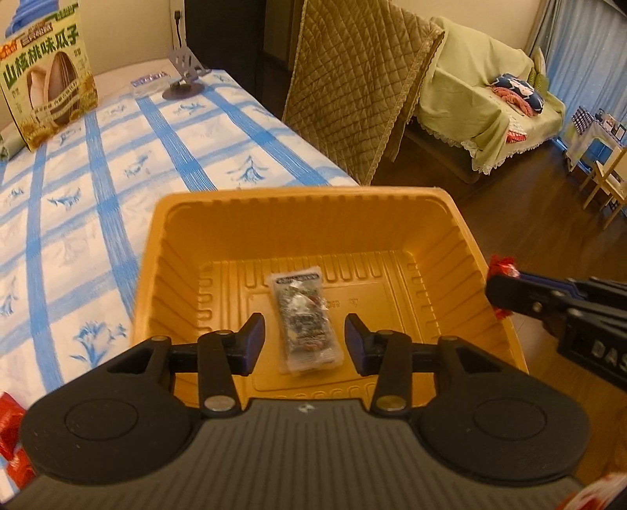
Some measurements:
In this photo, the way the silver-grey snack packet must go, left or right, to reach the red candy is right.
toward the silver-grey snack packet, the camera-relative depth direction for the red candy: farther
